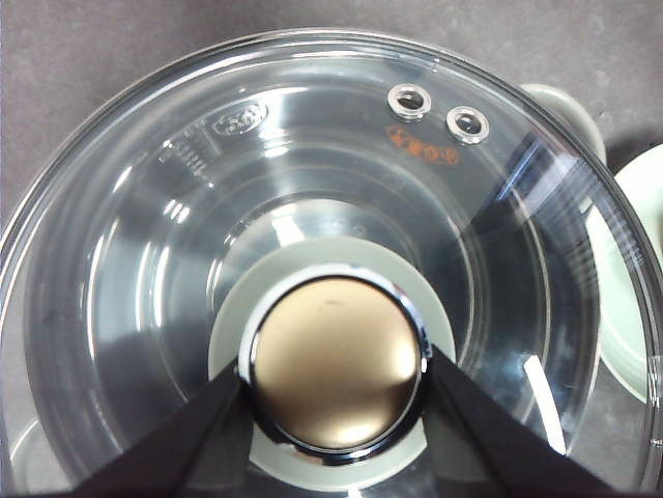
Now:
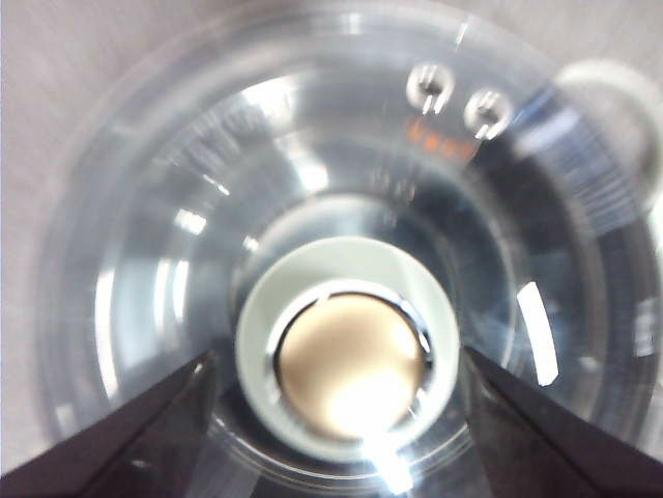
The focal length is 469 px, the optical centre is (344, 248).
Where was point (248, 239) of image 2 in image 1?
[228, 233]
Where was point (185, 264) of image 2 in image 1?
[167, 252]
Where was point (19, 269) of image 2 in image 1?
out of view
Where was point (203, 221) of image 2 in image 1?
[187, 212]
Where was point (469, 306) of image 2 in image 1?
hidden
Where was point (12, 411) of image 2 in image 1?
out of view
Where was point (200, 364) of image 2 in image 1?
on the gripper
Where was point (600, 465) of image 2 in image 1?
on the gripper
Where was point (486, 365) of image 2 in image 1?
on the gripper
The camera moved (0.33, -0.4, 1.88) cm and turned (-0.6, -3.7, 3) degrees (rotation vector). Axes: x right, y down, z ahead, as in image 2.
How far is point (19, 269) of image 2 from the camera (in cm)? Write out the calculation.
Same point in image 1: out of view, so can't triangulate
Estimated depth ≈ 32.5 cm
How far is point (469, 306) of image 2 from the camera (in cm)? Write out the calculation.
Same point in image 1: hidden, so can't triangulate
Estimated depth ≈ 27.8 cm
